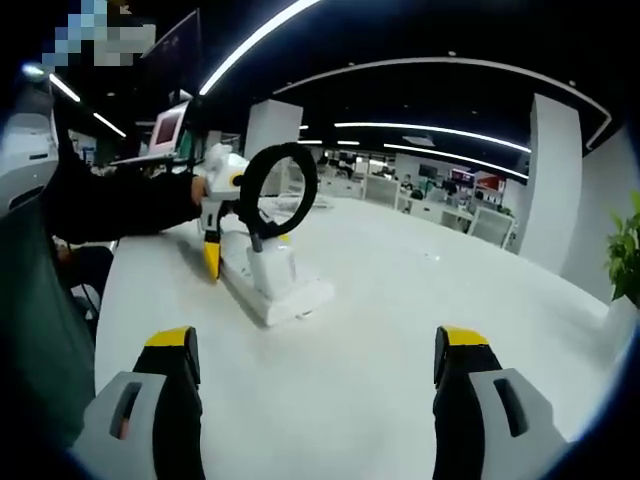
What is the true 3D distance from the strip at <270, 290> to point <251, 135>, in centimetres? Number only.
550.6

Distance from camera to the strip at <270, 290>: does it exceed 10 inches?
no

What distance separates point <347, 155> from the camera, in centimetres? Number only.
520.6

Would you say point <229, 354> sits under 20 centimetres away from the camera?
yes

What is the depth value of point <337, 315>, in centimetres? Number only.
22.8

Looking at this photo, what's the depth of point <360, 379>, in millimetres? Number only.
142

